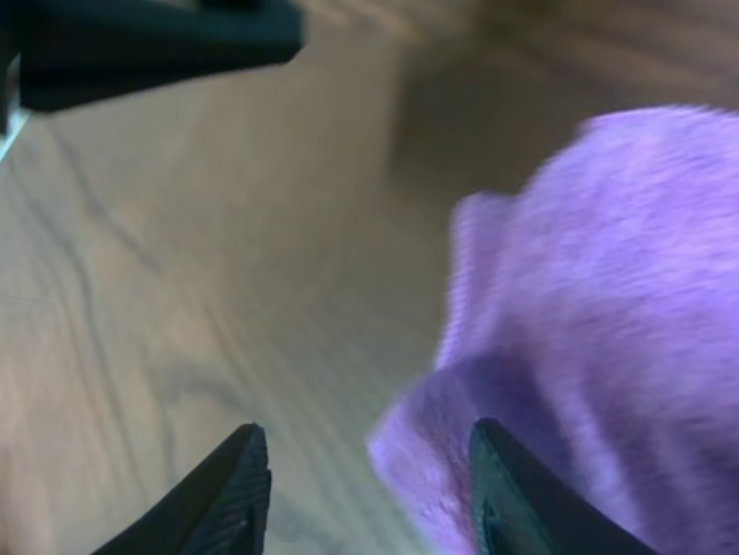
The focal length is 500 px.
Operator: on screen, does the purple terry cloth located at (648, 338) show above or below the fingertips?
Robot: above
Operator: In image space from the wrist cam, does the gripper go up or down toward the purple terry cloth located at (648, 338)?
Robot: up
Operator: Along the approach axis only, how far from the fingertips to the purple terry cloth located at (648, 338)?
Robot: approximately 20 mm
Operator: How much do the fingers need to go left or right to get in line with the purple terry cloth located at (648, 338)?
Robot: right 63 mm
